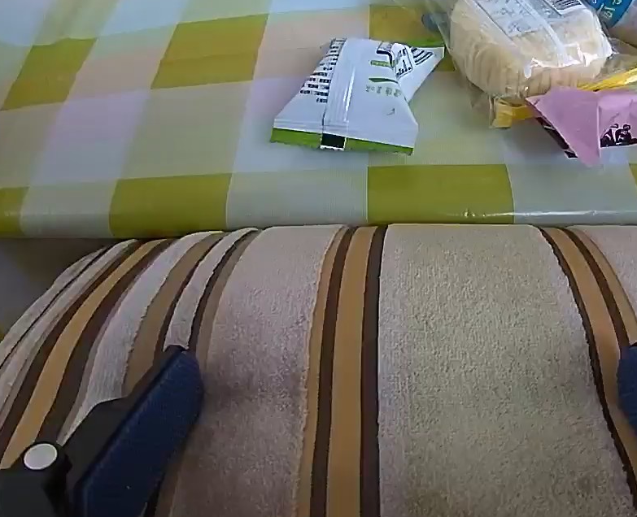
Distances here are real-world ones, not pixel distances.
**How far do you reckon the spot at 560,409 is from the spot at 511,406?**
~11 millimetres

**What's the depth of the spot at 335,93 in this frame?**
~190 millimetres

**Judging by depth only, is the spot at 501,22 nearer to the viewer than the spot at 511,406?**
no

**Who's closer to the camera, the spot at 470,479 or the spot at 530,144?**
the spot at 470,479

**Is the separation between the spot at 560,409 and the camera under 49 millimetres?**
no

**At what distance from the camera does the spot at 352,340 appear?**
~120 millimetres

